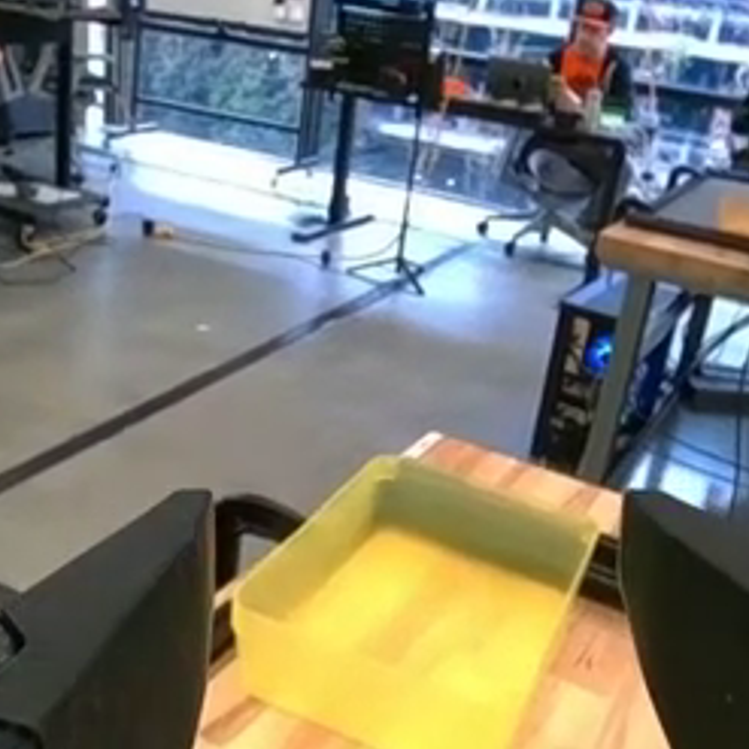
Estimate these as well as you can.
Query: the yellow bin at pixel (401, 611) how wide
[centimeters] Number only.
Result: 20.2
